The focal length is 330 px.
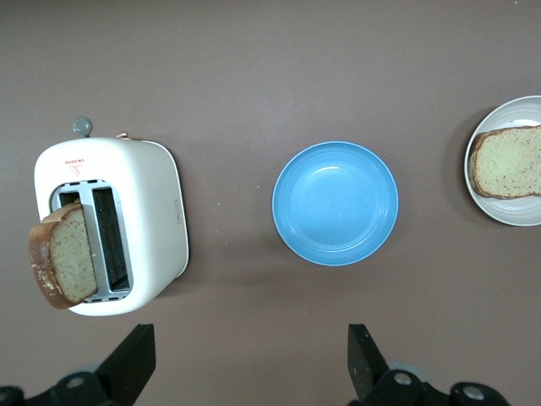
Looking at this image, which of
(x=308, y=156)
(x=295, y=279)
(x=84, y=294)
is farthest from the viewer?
(x=295, y=279)

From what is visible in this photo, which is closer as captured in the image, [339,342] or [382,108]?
[382,108]

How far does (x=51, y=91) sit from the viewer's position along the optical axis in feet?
1.76

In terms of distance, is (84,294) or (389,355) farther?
(389,355)

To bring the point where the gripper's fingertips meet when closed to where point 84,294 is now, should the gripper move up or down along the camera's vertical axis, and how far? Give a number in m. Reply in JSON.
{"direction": "down", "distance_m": 0.040}

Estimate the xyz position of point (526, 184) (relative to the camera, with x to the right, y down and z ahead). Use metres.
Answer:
(0.401, -0.035, 0.515)

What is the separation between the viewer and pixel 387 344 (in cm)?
57.1

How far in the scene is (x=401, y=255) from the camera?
550 mm

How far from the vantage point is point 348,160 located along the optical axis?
20.56 inches

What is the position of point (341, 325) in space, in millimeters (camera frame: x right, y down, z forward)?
(118, 206, 569)

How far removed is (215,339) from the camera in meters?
0.58

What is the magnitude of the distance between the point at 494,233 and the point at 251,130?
43.8cm

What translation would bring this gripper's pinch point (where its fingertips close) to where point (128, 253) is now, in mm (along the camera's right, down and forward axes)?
(-165, -6, 231)

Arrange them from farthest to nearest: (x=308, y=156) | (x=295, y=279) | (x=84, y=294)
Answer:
(x=295, y=279) > (x=308, y=156) > (x=84, y=294)

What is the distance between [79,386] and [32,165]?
0.58 meters

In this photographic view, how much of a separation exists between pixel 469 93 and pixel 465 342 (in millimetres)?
420

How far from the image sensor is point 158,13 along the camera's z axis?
1.686 ft

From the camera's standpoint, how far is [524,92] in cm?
51.1

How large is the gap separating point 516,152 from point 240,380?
1.965 ft

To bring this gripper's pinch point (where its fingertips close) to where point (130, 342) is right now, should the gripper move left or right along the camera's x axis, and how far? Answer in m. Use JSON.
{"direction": "left", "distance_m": 0.047}

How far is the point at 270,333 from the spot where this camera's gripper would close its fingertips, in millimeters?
442

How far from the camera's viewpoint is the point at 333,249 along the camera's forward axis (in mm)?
541

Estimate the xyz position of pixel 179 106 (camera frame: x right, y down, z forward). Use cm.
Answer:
(-15.2, -16.3, 53.1)

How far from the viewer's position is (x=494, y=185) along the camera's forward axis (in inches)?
20.20

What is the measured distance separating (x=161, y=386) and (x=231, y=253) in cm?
28.7

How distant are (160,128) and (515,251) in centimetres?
62.4

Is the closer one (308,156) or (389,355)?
(308,156)
